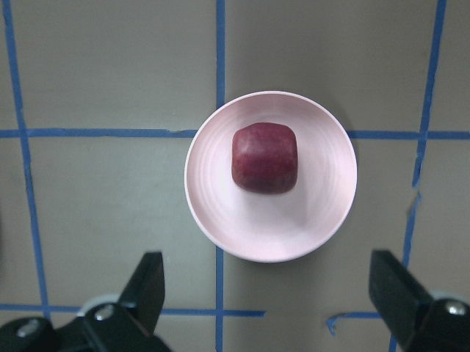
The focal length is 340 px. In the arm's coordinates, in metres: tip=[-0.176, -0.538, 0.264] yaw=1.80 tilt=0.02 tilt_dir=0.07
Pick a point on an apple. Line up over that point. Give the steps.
Apple: pixel (265, 159)
Where the gripper would land: (257, 172)
Offset right in the picture ≈ 0.008 m
Offset up in the picture ≈ 0.012 m
Picture right, in the arm's axes = (cos(yaw), sin(yaw)) = (cos(1.80), sin(1.80)) = (-0.227, 0.974)
Picture up, in the arm's axes = (-sin(yaw), cos(yaw)) = (-0.974, -0.227)
Move = offset right × picture right + offset up × picture up = 0.008 × (-0.227, 0.974) + 0.012 × (-0.974, -0.227) = (-0.014, 0.005) m
Target = tip + move = (-0.176, -0.538) + (-0.014, 0.005) = (-0.190, -0.533) m
Distance to move = √((-0.014)² + 0.005²) = 0.015 m
Lined up before the move (within 0.02 m)? 0.015 < 0.02, so yes
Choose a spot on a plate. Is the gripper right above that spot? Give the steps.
Plate: pixel (258, 227)
Where the gripper would land: (257, 172)
Offset right in the picture ≈ 0.002 m
Offset up in the picture ≈ -0.089 m
Picture right, in the arm's axes = (cos(yaw), sin(yaw)) = (cos(1.80), sin(1.80)) = (-0.227, 0.974)
Picture up, in the arm's axes = (-sin(yaw), cos(yaw)) = (-0.974, -0.227)
Move = offset right × picture right + offset up × picture up = 0.002 × (-0.227, 0.974) + (-0.089) × (-0.974, -0.227) = (0.086, 0.022) m
Target = tip + move = (-0.176, -0.538) + (0.086, 0.022) = (-0.090, -0.516) m
Distance to move = √(0.086² + 0.022²) = 0.089 m
Lined up (within 0.02 m)? 0.089 ≥ 0.02, so no
